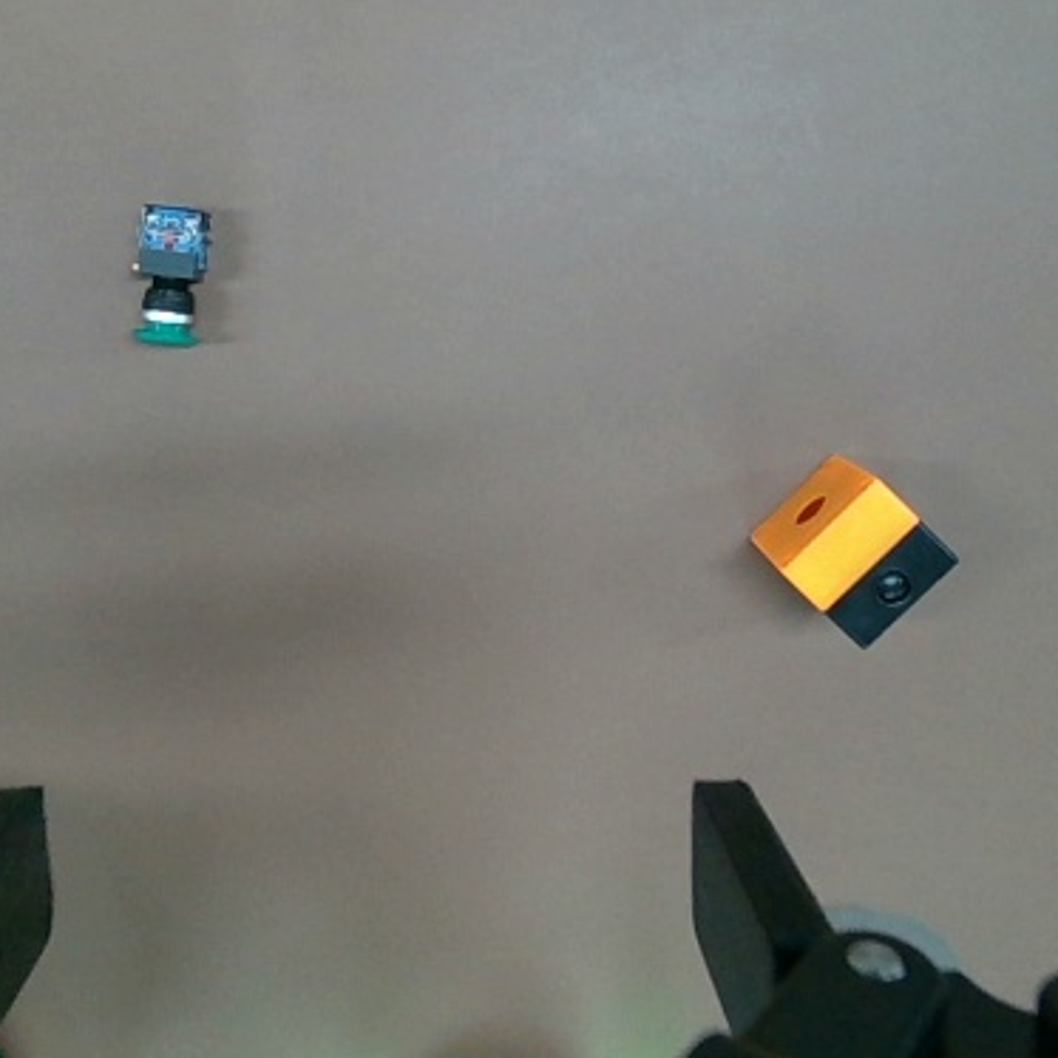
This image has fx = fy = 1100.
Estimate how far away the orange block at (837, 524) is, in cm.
57.9
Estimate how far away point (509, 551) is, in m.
0.667
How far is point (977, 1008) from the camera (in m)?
0.104
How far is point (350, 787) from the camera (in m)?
0.693
